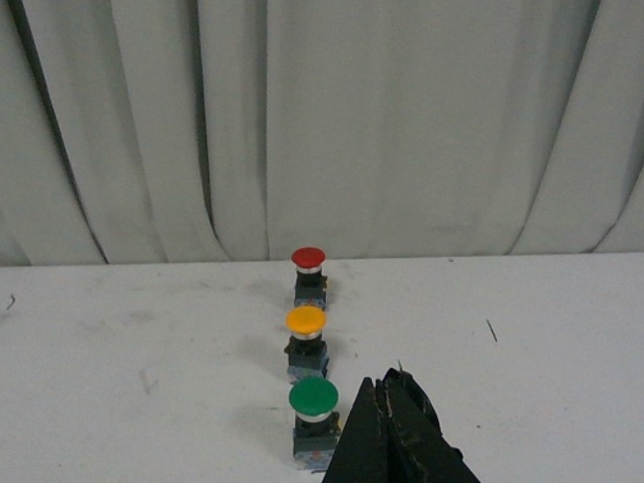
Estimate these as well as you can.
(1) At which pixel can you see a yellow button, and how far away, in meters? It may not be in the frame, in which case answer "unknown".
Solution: column 307, row 339, 0.469 m
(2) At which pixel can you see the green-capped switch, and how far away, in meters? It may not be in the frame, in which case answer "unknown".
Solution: column 313, row 422, 0.382 m
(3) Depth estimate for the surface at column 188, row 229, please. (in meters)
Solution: That's 0.674 m.
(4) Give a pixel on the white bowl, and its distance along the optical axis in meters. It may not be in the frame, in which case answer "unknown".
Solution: unknown
